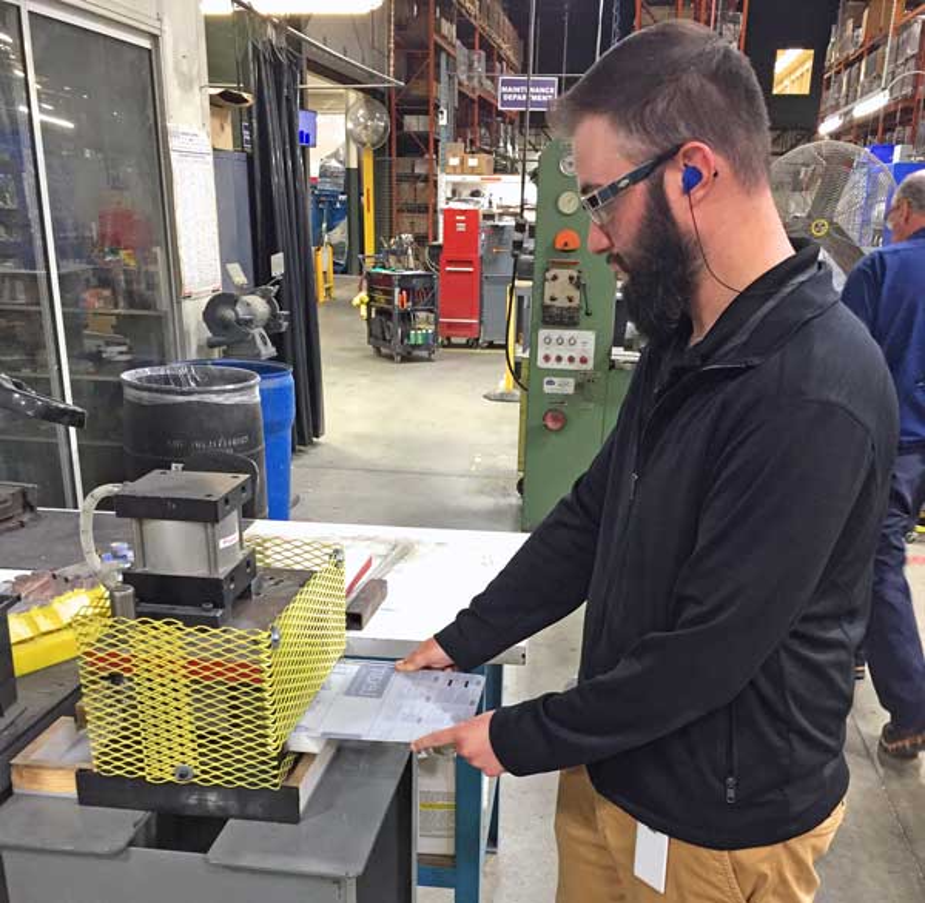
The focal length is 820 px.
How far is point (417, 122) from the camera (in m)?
10.758
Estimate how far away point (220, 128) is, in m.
4.035
